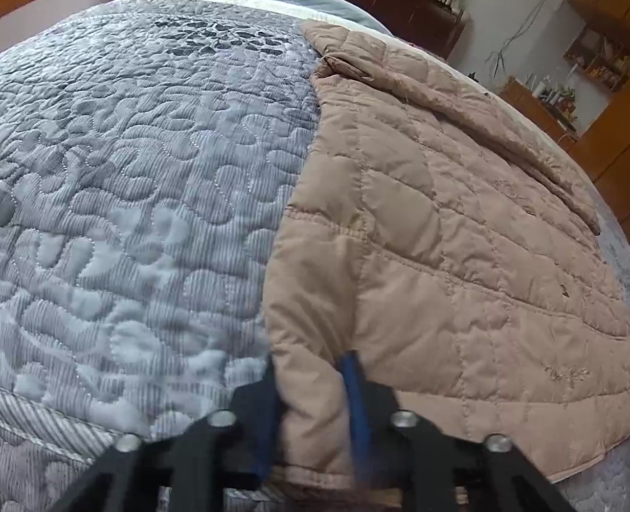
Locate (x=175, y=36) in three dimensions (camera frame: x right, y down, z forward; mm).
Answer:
(-161, -263, 276)

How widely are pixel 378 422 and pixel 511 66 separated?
11.551ft

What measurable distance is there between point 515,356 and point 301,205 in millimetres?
156

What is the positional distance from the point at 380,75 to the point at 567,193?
0.348m

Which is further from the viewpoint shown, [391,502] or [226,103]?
[226,103]

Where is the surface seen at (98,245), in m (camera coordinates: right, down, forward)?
(-0.102, -0.007, 0.123)

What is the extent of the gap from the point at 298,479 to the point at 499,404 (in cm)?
12.3

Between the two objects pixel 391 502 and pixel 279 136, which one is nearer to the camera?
pixel 391 502

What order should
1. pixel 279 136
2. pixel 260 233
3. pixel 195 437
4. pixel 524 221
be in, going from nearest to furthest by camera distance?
pixel 195 437, pixel 260 233, pixel 279 136, pixel 524 221

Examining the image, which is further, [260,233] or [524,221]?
[524,221]

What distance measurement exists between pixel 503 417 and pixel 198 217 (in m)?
0.194

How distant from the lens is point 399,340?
0.456 ft

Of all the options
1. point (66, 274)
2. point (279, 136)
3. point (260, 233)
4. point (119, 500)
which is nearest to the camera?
point (119, 500)

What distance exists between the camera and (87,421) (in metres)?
0.082

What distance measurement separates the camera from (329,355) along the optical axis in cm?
12.0

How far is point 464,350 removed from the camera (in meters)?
0.148

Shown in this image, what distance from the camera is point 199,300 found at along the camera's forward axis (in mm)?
126

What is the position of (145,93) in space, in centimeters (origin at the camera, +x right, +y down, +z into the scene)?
(-13.1, -13.1, 19.6)

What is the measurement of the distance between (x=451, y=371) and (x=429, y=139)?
20.3cm

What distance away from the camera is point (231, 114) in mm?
206

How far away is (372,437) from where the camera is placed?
7.1cm

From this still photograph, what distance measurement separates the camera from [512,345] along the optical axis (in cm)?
16.2

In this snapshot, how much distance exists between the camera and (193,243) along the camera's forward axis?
14.0 centimetres
